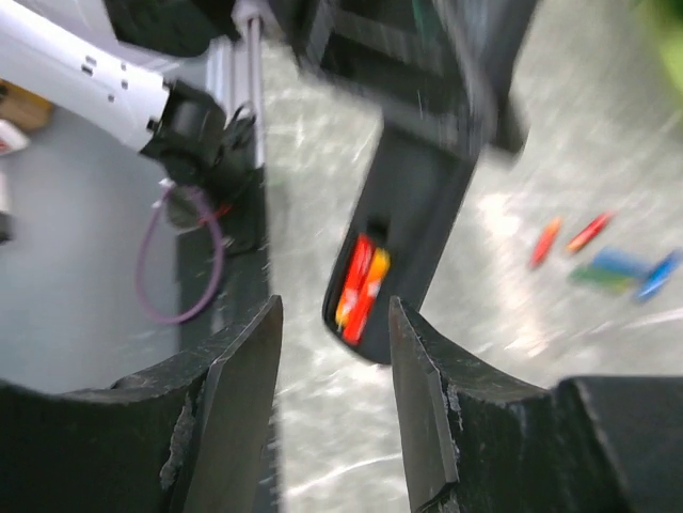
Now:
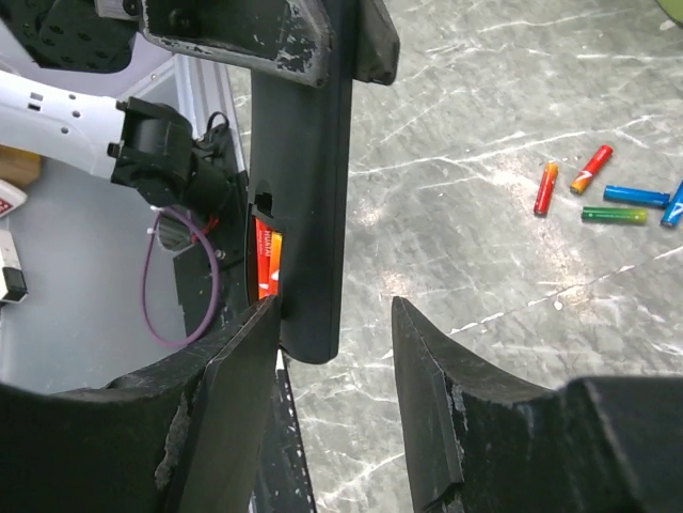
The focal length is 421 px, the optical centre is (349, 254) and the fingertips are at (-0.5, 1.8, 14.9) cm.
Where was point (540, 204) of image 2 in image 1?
[535, 258]
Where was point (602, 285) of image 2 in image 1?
[578, 340]
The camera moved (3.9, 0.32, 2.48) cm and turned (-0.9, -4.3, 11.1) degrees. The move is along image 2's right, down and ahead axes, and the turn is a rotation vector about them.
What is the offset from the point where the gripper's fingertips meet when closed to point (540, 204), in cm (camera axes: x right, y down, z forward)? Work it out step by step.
Match in image 1: (535, 258)
Lens distortion: small
Without the rotation = (535, 258) rotated by (0.9, 4.3, -11.1) degrees = (571, 211)
Disparity in x = 571 - 540 = 31 px
Pixels from centre = 571 - 349 = 222 px
Depth = (focal length · move right - pixels from centre · move ahead) / disparity = (421 · 3.9 - 222 · 2.48) / 31 = (1641.9 - 550.56) / 31 = 1091.34 / 31 = 35.2 cm
Right of the camera = (x - centre x) · depth / focal length = (540 - 349) · 35.2 / 421 = 16.0 cm
Down from the camera = (y - centre y) · depth / focal length = (204 - 254) · 35.2 / 421 = -4.2 cm
Offset = (right, down, depth) - fingertips = (16.0, -4.2, 35.2) - (-0.5, 1.8, 14.9) = (16.5, -6.0, 20.3) cm
If I closed now, would that point be between the fingertips? no
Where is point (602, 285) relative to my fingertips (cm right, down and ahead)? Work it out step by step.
Match in image 1: (578, 340)
Lens distortion: small
Without the rotation = (578, 340) rotated by (0.9, 4.3, -11.1) degrees = (632, 286)
Disparity in x = 632 - 602 = 30 px
Pixels from centre = 632 - 349 = 283 px
Depth = (focal length · move right - pixels from centre · move ahead) / disparity = (421 · 3.9 - 283 · 2.48) / 30 = (1641.9 - 701.84) / 30 = 940.06 / 30 = 31.3 cm
Right of the camera ≈ 19.0 cm
Down from the camera ≈ 2.4 cm
Offset = (right, down, depth) - fingertips = (19.0, 2.4, 31.3) - (-0.5, 1.8, 14.9) = (19.5, 0.6, 16.4) cm
If I closed now, would that point be between the fingertips? no
